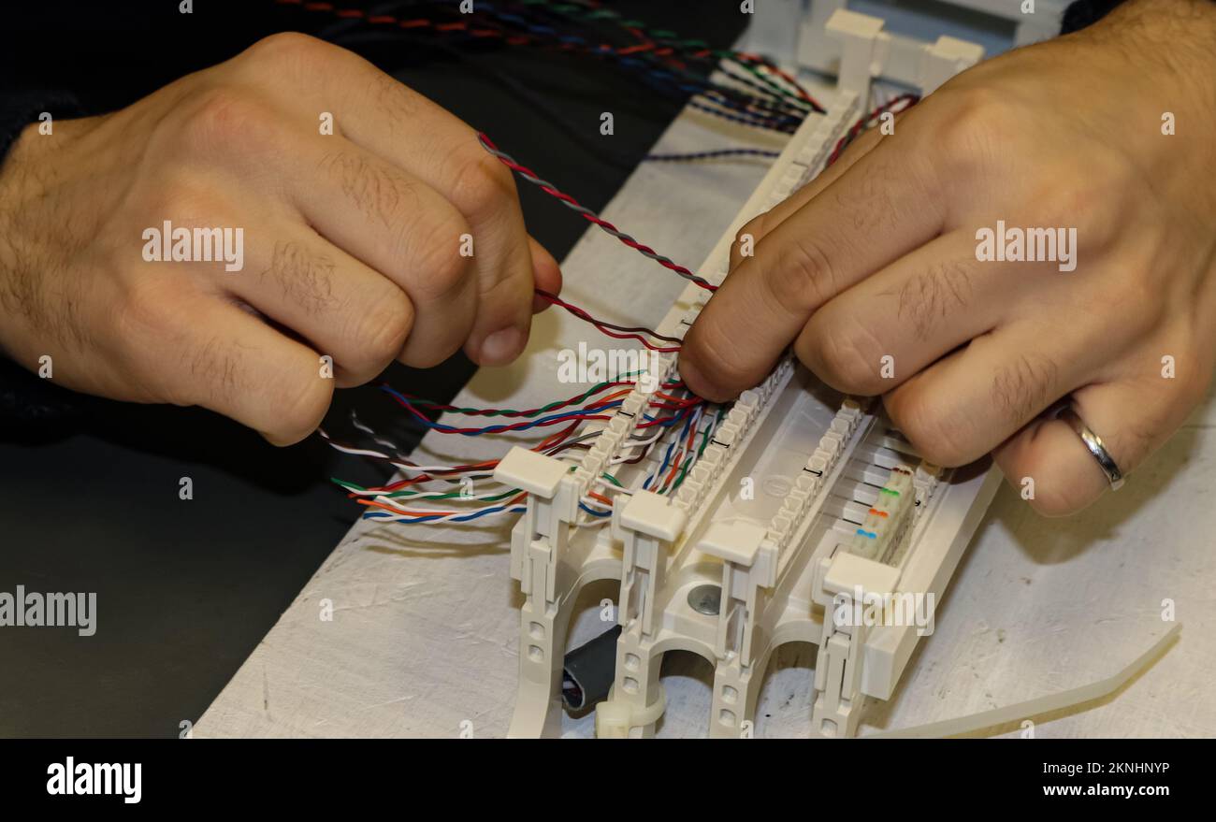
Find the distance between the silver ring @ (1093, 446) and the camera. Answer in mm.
I'd estimate 506 millimeters.
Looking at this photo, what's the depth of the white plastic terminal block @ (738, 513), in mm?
Approximately 513 millimeters.
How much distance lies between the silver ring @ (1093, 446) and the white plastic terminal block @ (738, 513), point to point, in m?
About 0.086 meters, straight-line.
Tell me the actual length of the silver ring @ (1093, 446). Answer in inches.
Roughly 0.9 inches at its longest.
